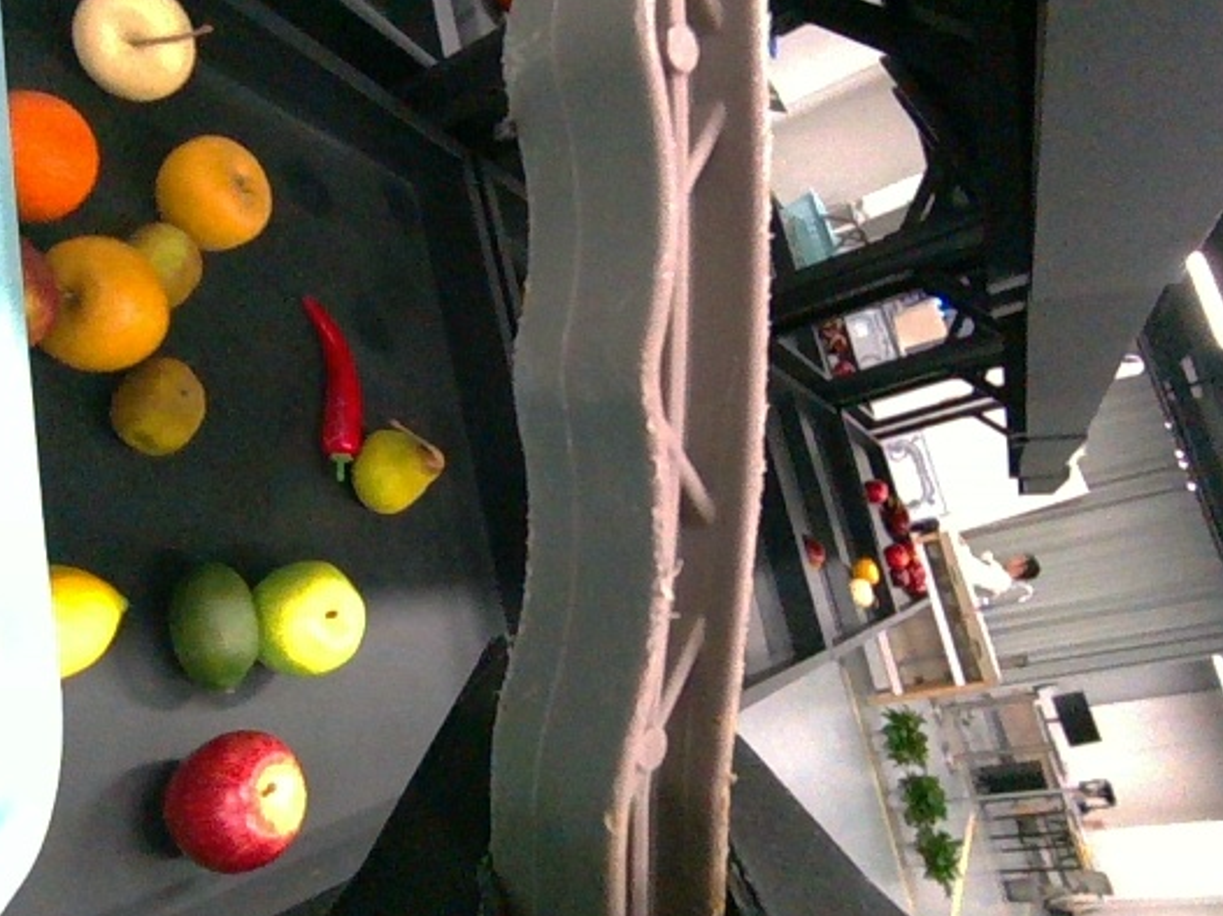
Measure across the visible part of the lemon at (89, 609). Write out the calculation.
Physical span ≈ 4.8 cm
Edge pixels: (85, 569), (95, 662)
Span in the image = √((95 - 85)² + (662 - 569)²) = 94 px
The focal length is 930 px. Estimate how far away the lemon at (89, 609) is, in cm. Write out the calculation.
Distance from the camera = focal length · physical span / span in the image = 930 · 4.8 / 94 = 47.5 cm
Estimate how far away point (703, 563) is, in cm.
6.8
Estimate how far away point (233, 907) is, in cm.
56.3
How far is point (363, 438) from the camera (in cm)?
82.7
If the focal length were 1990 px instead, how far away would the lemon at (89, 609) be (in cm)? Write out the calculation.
Distance from the camera = focal length · physical span / span in the image = 1990 · 4.8 / 94 = 101.6 cm
